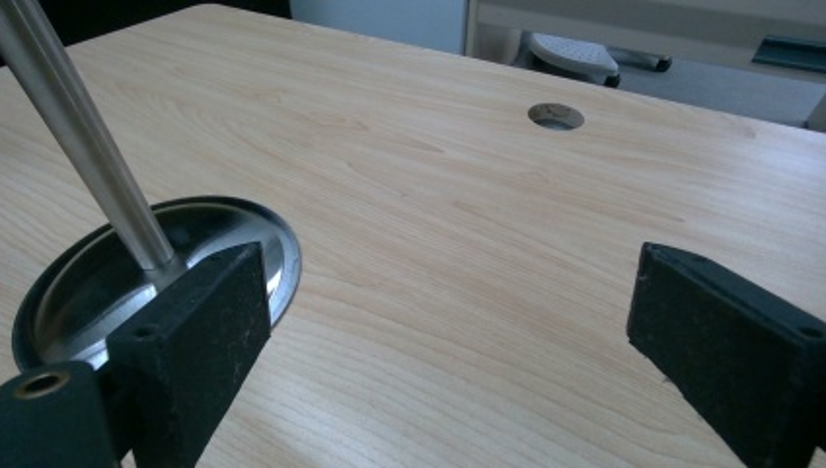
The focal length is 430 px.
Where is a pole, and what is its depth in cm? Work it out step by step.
Location: (92, 147)
Opposite edges: (66, 153), (108, 130)
Apparent span = √((108 − 66)² + (153 − 130)²) = 48 px
True span ≈ 1.8 cm
Depth = focal length × true span / apparent span = 430 × 1.8 / 48 = 16.1 cm
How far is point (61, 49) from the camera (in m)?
0.155
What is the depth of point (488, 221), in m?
0.279
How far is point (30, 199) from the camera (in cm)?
29.6
